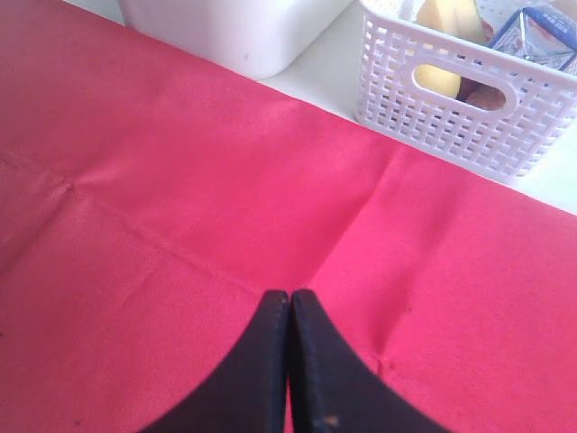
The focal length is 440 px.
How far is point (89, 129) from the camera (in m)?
0.30
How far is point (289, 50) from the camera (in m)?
0.34
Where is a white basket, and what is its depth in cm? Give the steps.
Position in the image: (501, 143)
Opposite edges: (362, 56), (557, 138)
Apparent span = sqrt((557 - 362)^2 + (138 - 56)^2) = 212 px
Real span: about 12.4 cm
Distance from the camera = focal length * real span / apparent span = 440 * 12.4 / 212 = 25.7 cm
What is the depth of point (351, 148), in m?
0.29
